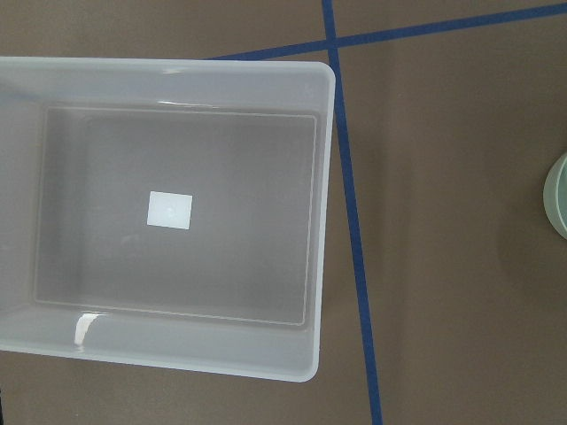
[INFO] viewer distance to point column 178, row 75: 34.2 centimetres.
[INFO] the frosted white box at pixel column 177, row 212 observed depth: 42.3 centimetres.
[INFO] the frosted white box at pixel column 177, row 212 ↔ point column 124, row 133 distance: 10.1 centimetres.
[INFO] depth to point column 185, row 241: 42.2 centimetres.
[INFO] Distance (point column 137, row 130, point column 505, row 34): 37.4 centimetres.
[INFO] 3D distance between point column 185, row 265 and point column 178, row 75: 18.5 centimetres.
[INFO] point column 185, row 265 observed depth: 42.1 centimetres.
